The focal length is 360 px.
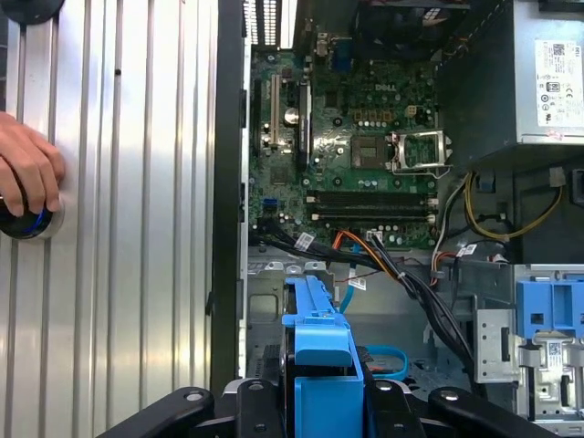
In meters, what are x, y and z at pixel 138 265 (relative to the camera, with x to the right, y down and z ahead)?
(-0.191, 0.052, 0.453)

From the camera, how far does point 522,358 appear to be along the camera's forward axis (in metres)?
0.301

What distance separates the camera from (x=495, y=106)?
1.129 feet

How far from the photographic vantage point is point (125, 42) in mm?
468

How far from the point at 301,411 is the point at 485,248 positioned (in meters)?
0.410

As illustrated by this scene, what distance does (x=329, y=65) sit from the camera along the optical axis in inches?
17.87

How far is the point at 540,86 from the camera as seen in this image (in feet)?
1.037

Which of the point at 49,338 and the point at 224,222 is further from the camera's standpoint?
the point at 49,338

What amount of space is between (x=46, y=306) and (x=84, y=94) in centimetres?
27.2

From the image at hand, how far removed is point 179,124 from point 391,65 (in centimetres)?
28.3

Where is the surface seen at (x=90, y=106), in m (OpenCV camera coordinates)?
(-0.257, -0.152, 0.461)

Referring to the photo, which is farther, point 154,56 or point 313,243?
point 154,56

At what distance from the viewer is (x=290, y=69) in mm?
453

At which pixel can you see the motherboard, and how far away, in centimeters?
(365, 137), 45.1 centimeters

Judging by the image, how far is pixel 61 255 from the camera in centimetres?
44.7

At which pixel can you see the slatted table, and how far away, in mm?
[137,228], 455 mm

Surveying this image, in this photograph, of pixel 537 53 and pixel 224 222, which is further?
pixel 537 53

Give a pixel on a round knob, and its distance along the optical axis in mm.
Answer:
[30, 224], 414 mm

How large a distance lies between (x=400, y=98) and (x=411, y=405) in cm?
41.1

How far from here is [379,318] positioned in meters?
0.462
